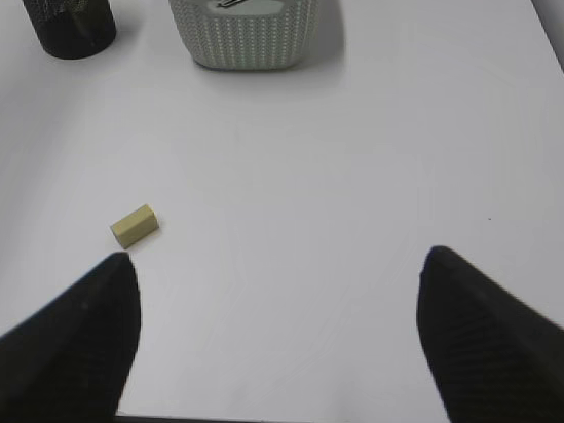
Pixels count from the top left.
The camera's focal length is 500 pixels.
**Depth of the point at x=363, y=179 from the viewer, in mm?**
It's about 420 mm away.

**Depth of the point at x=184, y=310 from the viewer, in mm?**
It's about 352 mm away.

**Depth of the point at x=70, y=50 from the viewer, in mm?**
It's about 500 mm away.

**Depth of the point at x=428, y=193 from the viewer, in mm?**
It's about 412 mm away.

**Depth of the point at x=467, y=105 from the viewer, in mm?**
It's about 472 mm away.

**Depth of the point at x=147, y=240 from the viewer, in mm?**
It's about 383 mm away.

